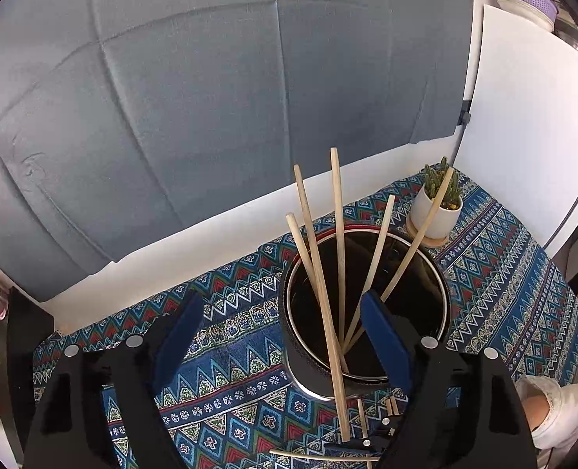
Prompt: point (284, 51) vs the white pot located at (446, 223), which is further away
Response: white pot located at (446, 223)

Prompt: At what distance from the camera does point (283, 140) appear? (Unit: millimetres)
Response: 343

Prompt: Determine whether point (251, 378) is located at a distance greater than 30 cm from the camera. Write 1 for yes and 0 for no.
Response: 0

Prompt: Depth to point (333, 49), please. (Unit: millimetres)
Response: 264

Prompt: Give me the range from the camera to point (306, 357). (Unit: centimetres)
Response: 10.6

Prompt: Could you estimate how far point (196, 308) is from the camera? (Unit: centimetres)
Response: 10.1

